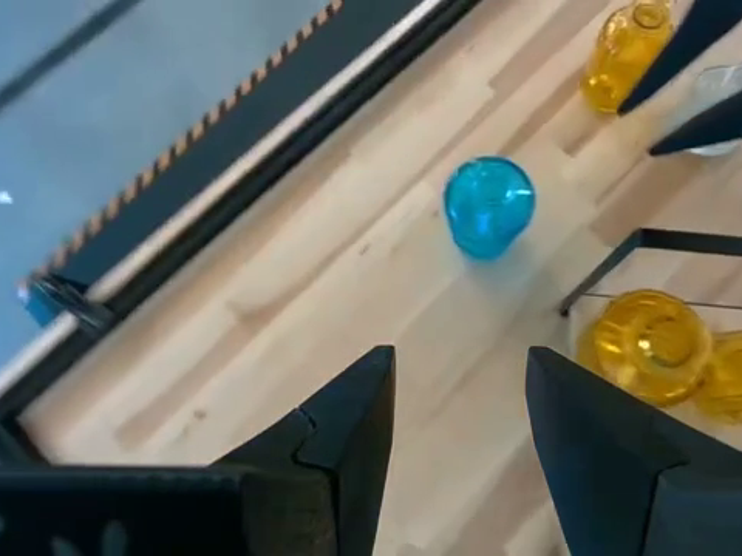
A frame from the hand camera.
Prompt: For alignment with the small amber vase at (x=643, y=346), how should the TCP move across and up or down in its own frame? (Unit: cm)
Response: 12.1 cm right / 8.2 cm down.

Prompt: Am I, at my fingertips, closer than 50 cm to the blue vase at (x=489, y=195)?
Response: Yes.

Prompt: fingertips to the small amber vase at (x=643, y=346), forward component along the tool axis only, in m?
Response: 0.169 m.

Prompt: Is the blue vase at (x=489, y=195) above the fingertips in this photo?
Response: Yes.

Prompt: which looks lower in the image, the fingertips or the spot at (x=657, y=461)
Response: The spot at (x=657, y=461).

